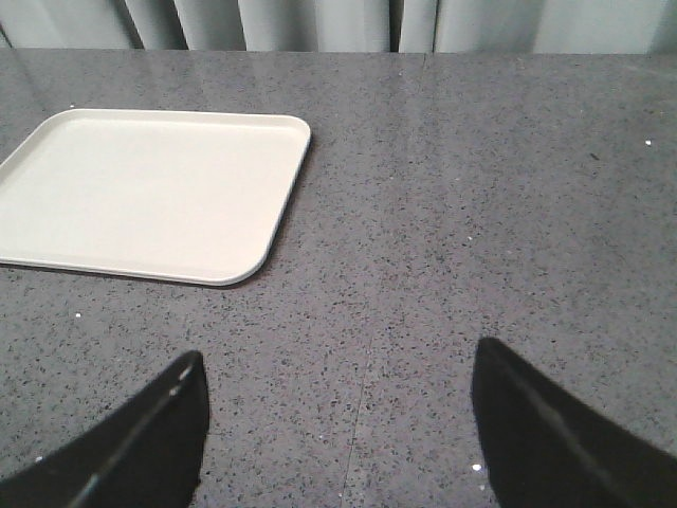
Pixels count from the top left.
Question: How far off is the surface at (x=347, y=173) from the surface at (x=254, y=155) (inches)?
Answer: about 3.9 in

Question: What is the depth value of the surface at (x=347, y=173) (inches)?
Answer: about 19.1 in

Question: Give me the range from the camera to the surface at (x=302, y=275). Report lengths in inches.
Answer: about 16.0 in

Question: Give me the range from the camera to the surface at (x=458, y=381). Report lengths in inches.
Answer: about 13.1 in

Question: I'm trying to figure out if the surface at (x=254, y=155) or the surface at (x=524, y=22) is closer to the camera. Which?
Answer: the surface at (x=254, y=155)

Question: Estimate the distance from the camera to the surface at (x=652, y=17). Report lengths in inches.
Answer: about 21.9 in

